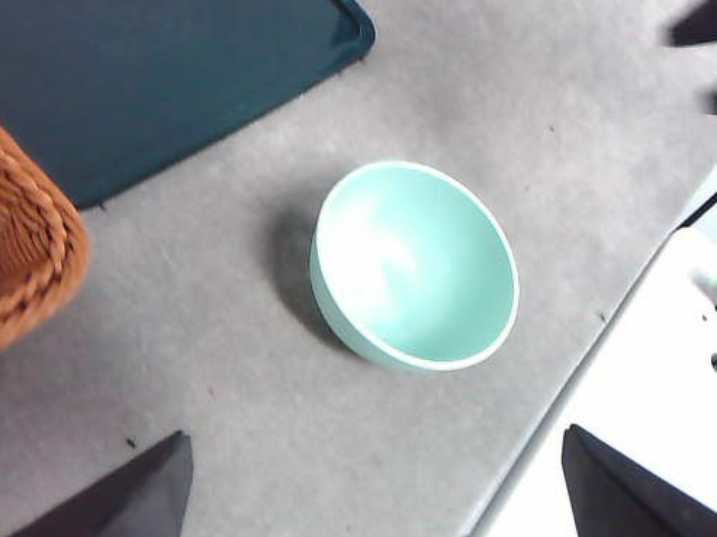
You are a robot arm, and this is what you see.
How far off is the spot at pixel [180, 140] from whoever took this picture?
approx. 37.6 cm
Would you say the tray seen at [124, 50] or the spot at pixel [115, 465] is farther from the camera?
the tray seen at [124, 50]
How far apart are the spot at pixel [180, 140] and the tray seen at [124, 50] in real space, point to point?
approx. 6.4 cm
